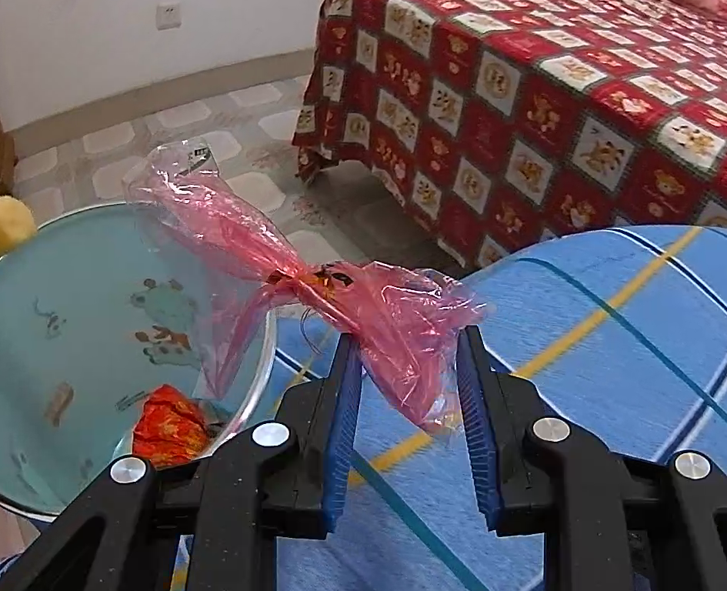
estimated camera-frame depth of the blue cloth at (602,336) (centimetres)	22.8
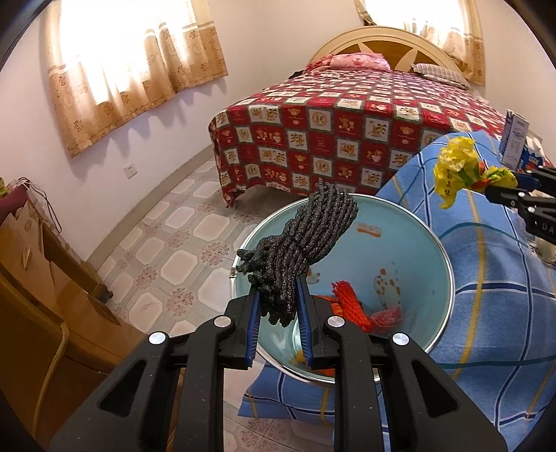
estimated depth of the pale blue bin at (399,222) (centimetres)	23.5
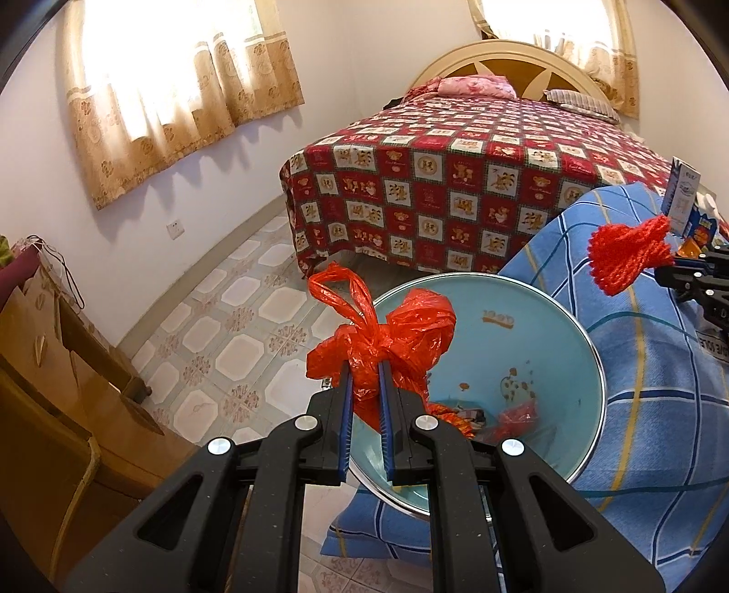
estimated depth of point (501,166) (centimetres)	57.3
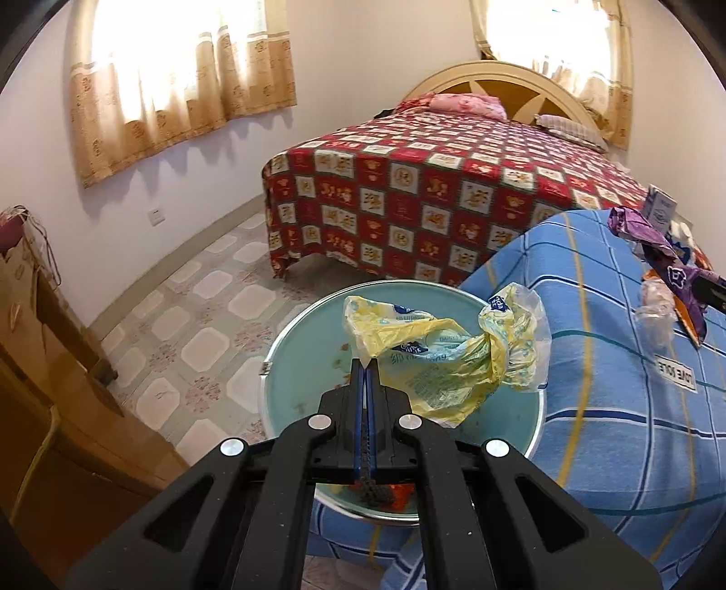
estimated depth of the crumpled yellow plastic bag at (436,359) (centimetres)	12.8
